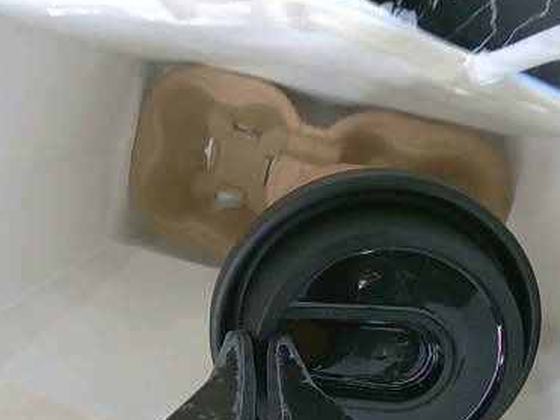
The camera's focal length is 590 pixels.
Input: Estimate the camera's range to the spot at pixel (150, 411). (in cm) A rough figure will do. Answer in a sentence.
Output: The depth of the spot at pixel (150, 411) is 21 centimetres.
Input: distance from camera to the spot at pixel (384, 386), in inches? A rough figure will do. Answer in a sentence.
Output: The depth of the spot at pixel (384, 386) is 6 inches.
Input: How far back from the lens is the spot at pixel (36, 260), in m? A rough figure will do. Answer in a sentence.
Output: The camera sees the spot at pixel (36, 260) at a depth of 0.27 metres.
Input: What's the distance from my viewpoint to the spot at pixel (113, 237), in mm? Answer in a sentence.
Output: The estimated depth of the spot at pixel (113, 237) from the camera is 365 millimetres.
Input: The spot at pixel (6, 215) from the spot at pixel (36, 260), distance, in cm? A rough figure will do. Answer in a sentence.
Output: From the spot at pixel (6, 215) to the spot at pixel (36, 260) it is 4 centimetres.
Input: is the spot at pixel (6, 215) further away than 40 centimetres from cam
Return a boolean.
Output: False
